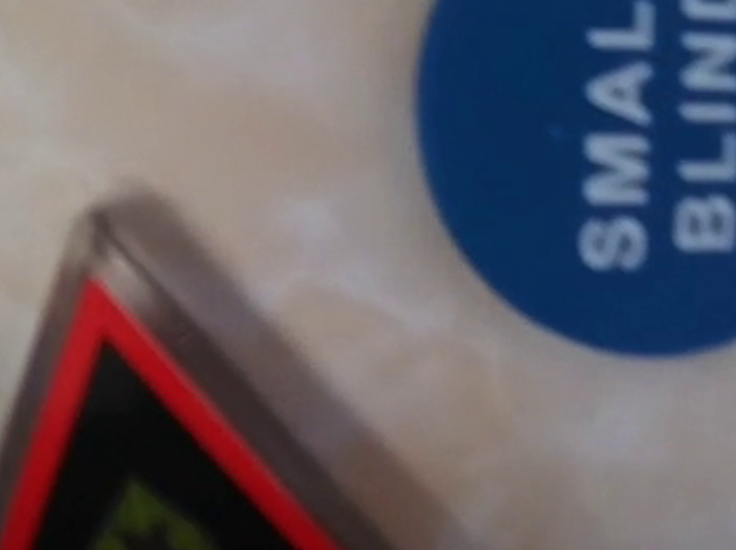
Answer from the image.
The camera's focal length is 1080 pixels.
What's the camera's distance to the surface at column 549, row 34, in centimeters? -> Around 9.8 centimeters
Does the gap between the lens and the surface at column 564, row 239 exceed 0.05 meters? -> Yes
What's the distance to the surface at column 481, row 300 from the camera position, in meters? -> Around 0.103 meters
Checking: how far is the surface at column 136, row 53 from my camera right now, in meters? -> Around 0.094 meters
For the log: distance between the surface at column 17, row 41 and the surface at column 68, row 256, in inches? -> Around 0.8 inches
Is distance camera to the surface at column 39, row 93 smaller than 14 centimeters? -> Yes
